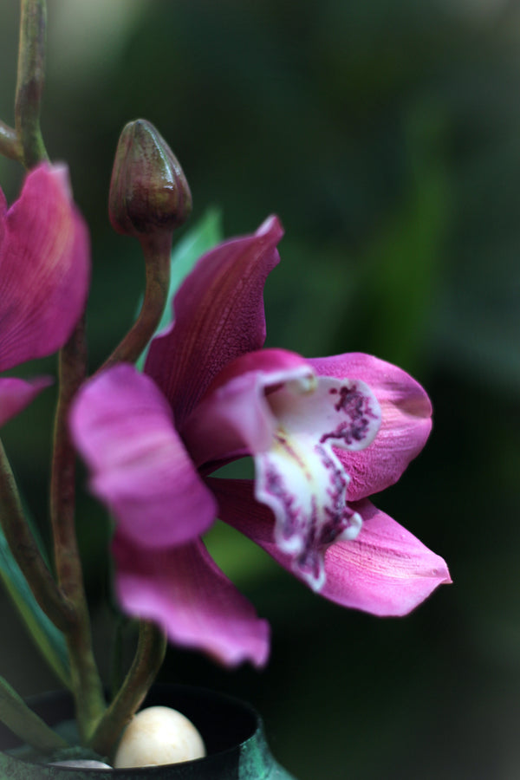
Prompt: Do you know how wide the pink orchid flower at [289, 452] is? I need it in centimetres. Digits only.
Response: 7.3

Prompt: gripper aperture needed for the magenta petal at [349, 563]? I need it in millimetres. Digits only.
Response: 24

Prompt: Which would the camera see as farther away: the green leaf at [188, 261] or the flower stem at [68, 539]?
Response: green leaf

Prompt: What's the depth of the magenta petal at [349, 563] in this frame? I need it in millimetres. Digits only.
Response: 294

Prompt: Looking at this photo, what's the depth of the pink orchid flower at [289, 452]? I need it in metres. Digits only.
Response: 0.269

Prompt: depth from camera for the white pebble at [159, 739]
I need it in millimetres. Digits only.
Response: 297

